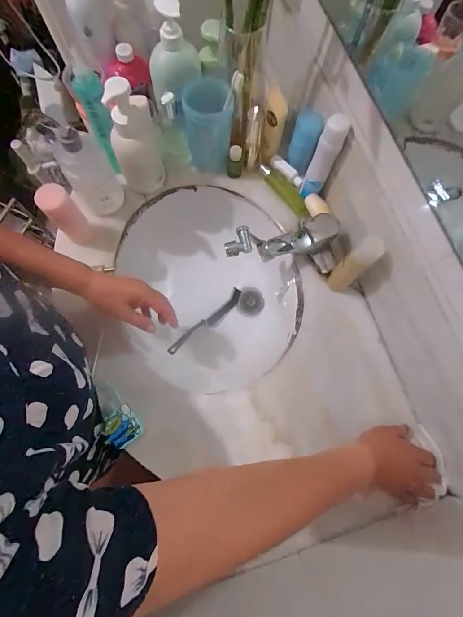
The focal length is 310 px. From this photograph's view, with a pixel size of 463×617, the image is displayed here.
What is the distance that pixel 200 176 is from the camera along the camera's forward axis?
62.5 centimetres

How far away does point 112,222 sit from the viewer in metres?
0.58

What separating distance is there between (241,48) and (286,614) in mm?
764

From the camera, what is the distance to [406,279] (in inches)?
17.78

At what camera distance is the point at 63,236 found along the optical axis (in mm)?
539

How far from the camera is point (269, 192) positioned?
1.982 ft

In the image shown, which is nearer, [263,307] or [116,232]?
[116,232]

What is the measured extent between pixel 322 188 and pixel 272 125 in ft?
0.47

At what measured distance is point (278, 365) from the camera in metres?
0.55

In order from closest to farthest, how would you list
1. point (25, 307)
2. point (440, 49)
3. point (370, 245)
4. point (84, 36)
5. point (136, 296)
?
point (25, 307) < point (370, 245) < point (136, 296) < point (84, 36) < point (440, 49)

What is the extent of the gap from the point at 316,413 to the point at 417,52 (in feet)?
2.20

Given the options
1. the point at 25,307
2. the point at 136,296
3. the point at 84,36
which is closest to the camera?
the point at 25,307

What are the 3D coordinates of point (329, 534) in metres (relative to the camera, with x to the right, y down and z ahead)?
(0.141, 0.326, 0.441)

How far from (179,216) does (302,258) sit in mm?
289

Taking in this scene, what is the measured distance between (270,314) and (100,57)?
575 millimetres

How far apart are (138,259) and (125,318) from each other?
254 mm

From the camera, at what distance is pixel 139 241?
673 millimetres

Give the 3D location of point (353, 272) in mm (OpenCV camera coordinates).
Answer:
(211, -62, 529)

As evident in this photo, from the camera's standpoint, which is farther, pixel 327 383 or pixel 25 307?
pixel 327 383

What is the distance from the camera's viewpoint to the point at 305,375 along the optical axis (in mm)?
542

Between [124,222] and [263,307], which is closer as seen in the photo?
[124,222]

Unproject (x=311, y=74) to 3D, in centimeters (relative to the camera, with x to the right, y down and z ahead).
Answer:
(13.7, -40.2, 52.5)

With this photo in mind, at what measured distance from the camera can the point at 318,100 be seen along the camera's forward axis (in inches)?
20.57
